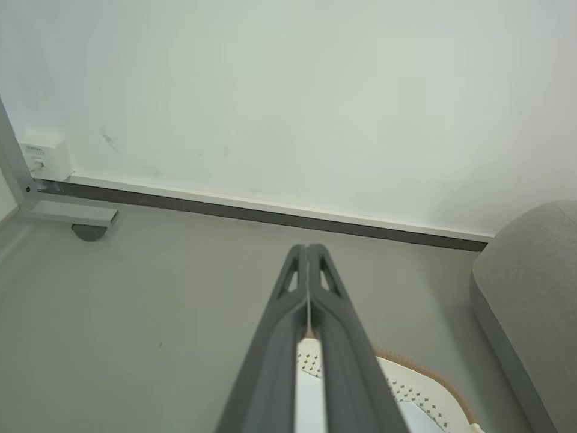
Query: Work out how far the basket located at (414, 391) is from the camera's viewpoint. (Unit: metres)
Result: 0.416
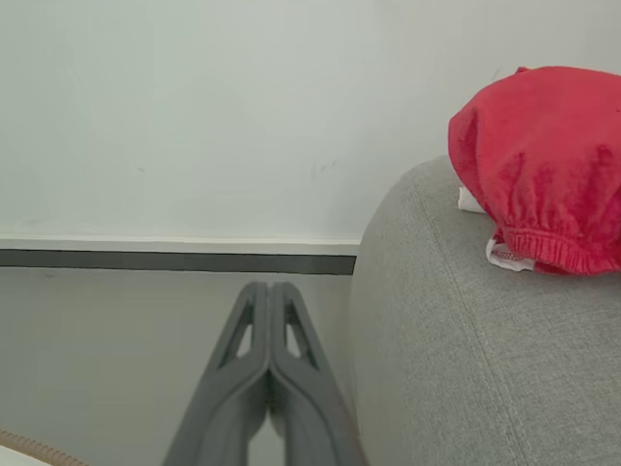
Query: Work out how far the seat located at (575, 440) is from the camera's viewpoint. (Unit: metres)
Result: 0.214
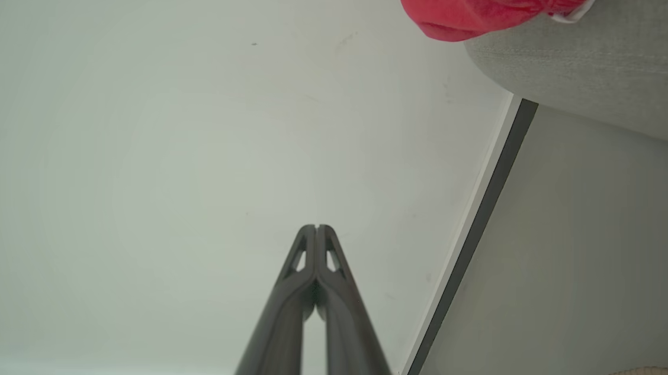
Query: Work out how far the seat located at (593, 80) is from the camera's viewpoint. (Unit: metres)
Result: 0.206
